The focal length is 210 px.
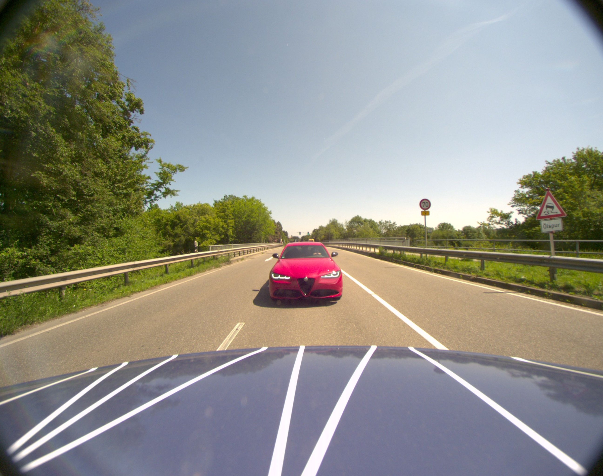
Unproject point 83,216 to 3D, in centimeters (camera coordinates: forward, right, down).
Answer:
(778, -805, -86)

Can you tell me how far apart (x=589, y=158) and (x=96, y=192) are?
34172 millimetres

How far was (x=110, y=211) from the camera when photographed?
33.8 feet

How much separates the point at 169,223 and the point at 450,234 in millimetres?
84432

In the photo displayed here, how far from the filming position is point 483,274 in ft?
24.7

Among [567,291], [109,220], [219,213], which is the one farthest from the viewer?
[219,213]

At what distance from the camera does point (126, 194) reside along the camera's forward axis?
11.7 meters

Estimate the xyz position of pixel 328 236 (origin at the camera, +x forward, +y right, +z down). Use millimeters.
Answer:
(74980, 9188, -1240)

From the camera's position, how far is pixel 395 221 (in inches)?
2726

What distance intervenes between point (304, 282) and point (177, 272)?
26.0 feet

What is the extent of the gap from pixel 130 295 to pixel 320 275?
581cm

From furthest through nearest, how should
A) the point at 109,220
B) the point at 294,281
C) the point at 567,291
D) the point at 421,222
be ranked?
the point at 421,222, the point at 109,220, the point at 567,291, the point at 294,281

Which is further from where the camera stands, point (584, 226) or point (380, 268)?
point (584, 226)

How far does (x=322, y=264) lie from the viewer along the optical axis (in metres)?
5.83

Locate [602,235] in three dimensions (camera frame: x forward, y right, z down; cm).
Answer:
(1314, 1863, -28)

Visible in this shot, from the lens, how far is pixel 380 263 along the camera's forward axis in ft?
43.9

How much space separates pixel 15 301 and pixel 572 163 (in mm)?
32084

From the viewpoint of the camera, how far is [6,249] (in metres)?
6.08

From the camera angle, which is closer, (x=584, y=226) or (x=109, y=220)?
(x=109, y=220)

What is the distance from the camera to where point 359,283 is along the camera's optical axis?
7573 millimetres

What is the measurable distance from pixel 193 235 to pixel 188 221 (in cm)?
424

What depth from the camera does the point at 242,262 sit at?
16294 millimetres

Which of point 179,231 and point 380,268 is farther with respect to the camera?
point 179,231
